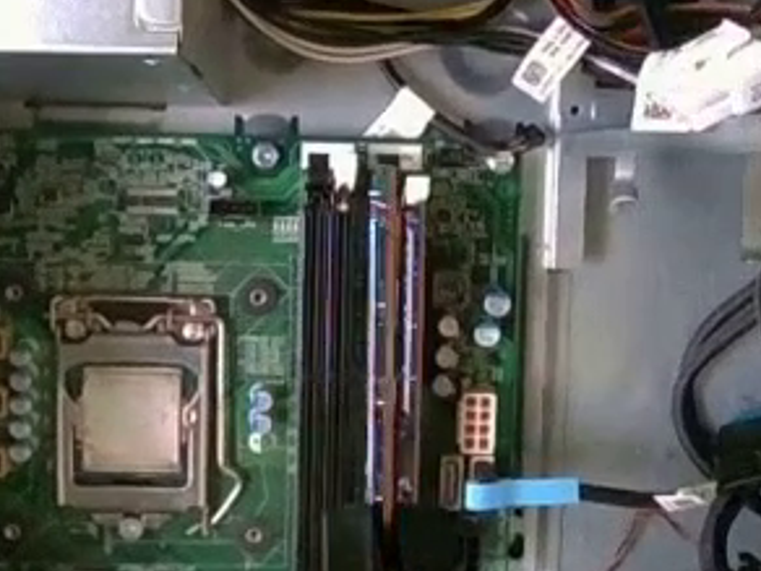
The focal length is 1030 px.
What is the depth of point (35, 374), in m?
0.316
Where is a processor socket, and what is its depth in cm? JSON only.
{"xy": [142, 374], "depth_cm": 31.3}
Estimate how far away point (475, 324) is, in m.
0.316
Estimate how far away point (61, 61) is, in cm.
18.5
